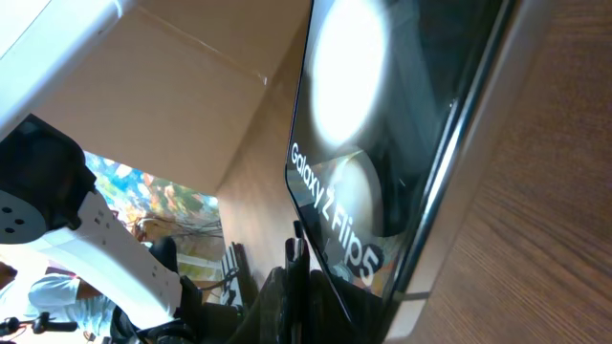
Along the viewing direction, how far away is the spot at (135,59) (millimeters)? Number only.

737

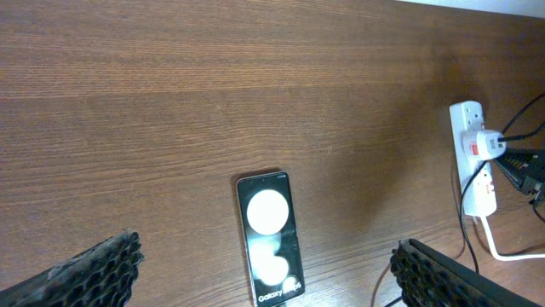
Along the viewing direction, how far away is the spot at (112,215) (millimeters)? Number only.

293

